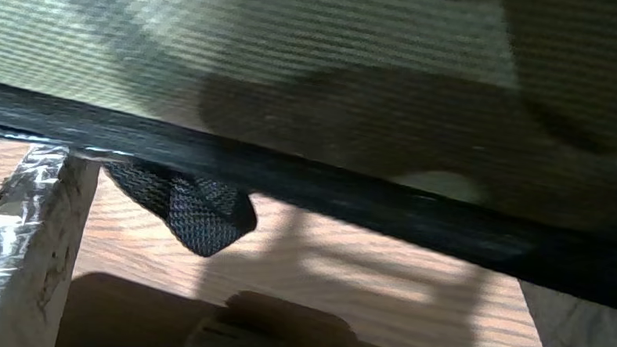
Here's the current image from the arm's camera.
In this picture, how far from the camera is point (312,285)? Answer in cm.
32.1 centimetres.

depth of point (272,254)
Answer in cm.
31.4 centimetres.

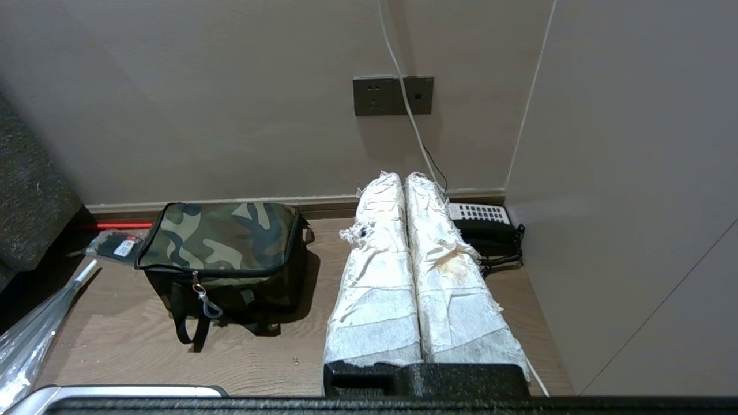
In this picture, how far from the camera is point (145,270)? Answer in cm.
73.7 centimetres.

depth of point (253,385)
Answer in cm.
73.3 centimetres.

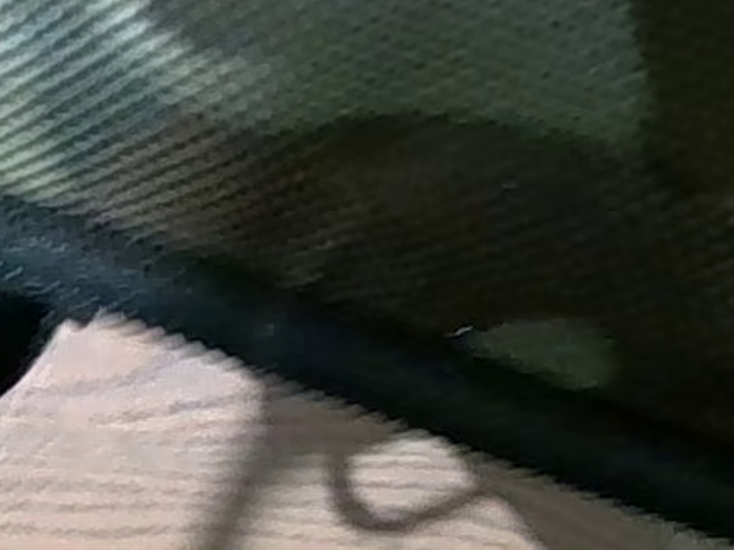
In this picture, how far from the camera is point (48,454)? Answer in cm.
29.6 centimetres.

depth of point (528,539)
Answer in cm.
29.0 centimetres.

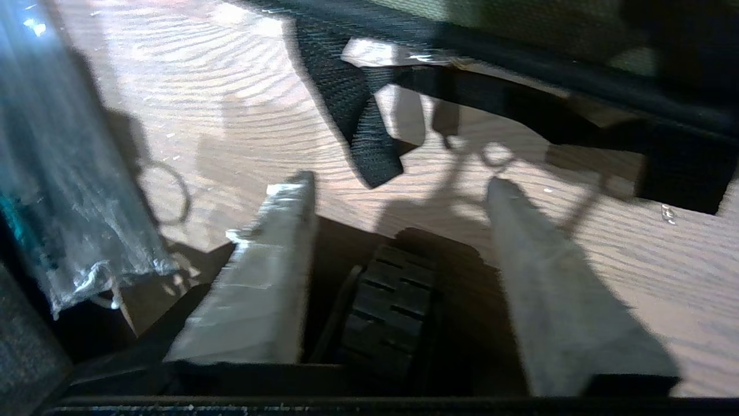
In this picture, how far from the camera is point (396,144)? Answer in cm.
31.2 centimetres.

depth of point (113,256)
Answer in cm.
47.1 centimetres.

